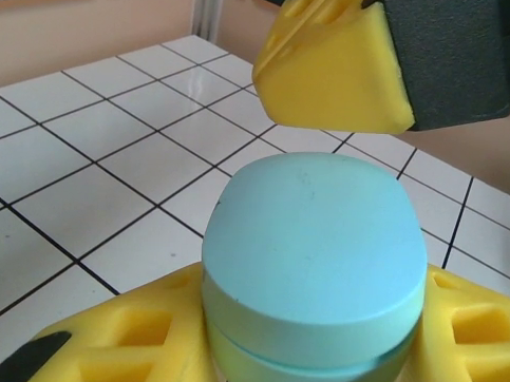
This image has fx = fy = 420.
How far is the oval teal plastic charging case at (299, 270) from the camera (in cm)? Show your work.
Actual span ≈ 3.5 cm
Edges: (204, 270), (426, 270)
Span in pixels = 426 - 204 = 222 px
Depth = focal length · actual span / span in pixels = 420 · 3.5 / 222 = 6.6 cm
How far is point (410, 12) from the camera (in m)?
0.096
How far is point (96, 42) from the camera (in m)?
0.678
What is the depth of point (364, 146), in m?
0.674
